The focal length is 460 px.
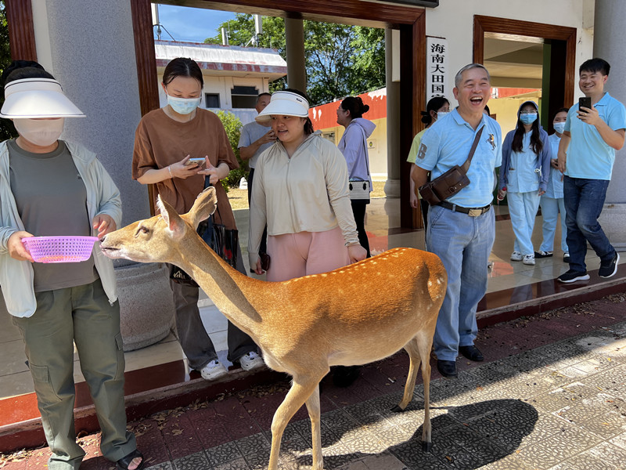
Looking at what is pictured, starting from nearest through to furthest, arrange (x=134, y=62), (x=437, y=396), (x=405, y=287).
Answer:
(x=405, y=287) → (x=437, y=396) → (x=134, y=62)

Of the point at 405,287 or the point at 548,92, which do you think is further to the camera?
the point at 548,92

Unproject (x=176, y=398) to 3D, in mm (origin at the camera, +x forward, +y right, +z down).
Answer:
(3271, -968, 1157)

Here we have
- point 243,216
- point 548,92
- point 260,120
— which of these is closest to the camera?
point 260,120

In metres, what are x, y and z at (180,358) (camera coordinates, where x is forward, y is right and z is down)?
(3.74, -1.07, 1.00)

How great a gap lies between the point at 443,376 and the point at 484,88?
2.19 metres

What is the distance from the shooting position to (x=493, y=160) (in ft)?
11.5

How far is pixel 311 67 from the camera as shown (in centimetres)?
3098

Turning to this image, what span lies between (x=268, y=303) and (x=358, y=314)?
18.9 inches

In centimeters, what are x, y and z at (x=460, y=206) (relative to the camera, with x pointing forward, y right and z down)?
(347, 111, -22)

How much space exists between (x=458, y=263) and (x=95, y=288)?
2.52m

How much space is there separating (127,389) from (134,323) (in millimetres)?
779

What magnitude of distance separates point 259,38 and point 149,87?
96.9ft

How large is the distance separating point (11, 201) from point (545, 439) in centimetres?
323

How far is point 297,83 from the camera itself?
38.7 feet

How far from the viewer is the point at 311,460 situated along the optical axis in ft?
8.78

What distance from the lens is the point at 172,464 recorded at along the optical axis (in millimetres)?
2666

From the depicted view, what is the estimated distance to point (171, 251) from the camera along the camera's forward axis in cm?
224

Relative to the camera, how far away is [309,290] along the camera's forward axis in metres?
2.42

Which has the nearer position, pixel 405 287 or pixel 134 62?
pixel 405 287

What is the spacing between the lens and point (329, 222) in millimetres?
3094

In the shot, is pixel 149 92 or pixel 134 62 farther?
pixel 149 92

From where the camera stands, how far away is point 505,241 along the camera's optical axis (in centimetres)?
792
